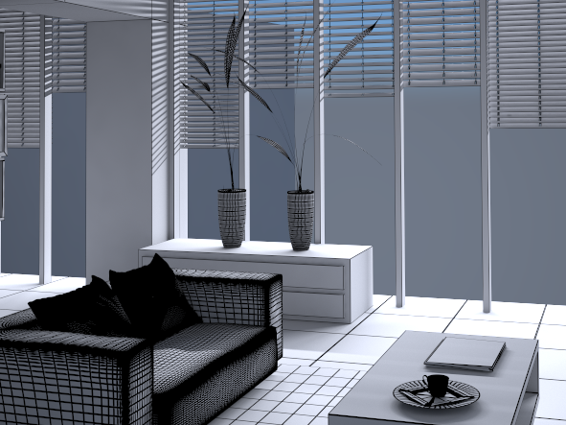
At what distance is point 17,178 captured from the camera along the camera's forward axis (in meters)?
13.0

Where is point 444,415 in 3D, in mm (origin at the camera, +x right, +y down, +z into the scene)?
(584, 721, 3127)

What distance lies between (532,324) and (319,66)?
2.47m

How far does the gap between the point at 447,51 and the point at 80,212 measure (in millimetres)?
9210

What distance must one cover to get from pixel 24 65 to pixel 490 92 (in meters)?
4.18

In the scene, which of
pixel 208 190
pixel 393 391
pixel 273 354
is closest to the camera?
pixel 393 391

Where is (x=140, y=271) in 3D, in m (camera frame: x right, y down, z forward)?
(-0.75, 0.30, 4.66)

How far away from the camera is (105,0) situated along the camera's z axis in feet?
20.0

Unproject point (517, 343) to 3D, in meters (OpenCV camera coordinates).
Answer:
(1.10, 0.61, 4.00)

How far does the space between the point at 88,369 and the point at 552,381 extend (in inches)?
99.2

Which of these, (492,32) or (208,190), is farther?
(208,190)

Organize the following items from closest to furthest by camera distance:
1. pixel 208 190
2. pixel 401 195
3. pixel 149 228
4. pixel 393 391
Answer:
pixel 393 391, pixel 401 195, pixel 149 228, pixel 208 190

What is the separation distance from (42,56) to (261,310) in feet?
12.5

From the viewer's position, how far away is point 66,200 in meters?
13.9

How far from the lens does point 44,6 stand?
5891mm

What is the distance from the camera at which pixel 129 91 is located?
6.84 m

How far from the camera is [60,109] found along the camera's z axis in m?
13.6

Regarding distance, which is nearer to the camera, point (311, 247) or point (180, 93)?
point (311, 247)

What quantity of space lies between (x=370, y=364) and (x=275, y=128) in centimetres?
1419

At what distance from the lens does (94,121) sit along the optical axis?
22.9 feet

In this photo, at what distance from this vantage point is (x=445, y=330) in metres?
5.79

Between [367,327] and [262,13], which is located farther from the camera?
[262,13]

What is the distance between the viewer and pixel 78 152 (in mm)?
14019
